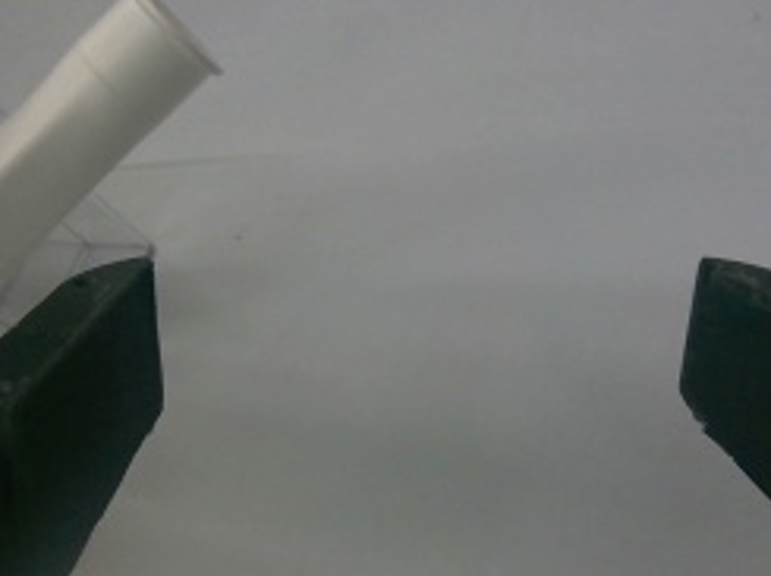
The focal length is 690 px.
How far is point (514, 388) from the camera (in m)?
0.188
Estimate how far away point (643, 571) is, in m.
0.153
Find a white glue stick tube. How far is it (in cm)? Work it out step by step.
Position in the image: (133, 67)
Opposite edges: (8, 120), (85, 194)
Span in pixels = sqrt((85 - 8)^2 + (194 - 120)^2) = 107 px
Real span ≈ 2.3 cm
Depth = focal length * real span / span in pixels = 690 * 2.3 / 107 = 14.8 cm
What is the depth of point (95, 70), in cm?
14.7
